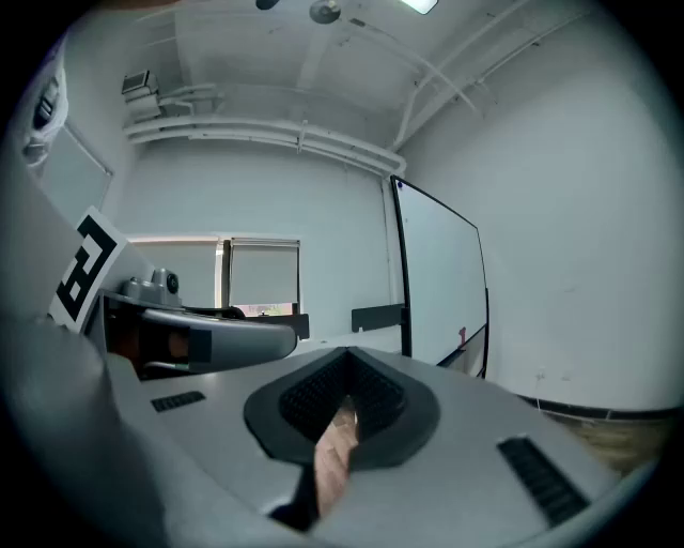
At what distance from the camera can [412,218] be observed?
66.2cm

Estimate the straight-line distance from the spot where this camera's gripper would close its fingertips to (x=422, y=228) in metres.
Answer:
0.74

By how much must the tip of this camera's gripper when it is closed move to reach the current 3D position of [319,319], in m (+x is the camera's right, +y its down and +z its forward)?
(-0.274, 0.467, 1.540)

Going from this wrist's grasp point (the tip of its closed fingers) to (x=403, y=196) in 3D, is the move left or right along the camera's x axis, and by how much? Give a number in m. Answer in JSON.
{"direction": "right", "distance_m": 0.261}

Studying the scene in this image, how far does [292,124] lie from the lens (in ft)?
4.05

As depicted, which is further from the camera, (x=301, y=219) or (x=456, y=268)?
(x=301, y=219)

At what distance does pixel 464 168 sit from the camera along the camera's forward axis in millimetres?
1383

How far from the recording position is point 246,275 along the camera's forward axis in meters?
1.51

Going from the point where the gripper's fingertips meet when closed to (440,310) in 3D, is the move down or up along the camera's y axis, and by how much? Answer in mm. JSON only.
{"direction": "down", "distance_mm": 142}

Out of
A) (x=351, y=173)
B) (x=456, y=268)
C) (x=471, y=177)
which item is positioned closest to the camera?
(x=456, y=268)

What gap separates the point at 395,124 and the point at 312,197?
65.85 inches

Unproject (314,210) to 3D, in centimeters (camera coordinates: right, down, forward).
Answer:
(-35.2, -68.0, 175.6)

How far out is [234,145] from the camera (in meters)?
1.43

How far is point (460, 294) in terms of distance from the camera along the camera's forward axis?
0.84 meters

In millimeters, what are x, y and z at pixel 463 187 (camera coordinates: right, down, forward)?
(1298, -909, 1439)

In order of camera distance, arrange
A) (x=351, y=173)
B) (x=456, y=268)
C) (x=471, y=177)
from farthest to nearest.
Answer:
(x=351, y=173) > (x=471, y=177) > (x=456, y=268)

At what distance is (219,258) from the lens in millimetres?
1413

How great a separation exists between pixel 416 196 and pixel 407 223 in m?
0.20

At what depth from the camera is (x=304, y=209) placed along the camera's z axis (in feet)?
5.62

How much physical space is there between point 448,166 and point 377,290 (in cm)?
176.2

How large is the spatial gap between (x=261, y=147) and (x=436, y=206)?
205.7cm

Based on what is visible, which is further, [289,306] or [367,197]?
[367,197]

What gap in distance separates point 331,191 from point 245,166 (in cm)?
106.7

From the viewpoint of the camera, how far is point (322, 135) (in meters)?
1.39

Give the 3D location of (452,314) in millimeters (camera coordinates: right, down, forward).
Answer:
(576, 237, 763)

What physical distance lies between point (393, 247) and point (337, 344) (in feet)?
4.50

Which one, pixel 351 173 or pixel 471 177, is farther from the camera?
pixel 351 173
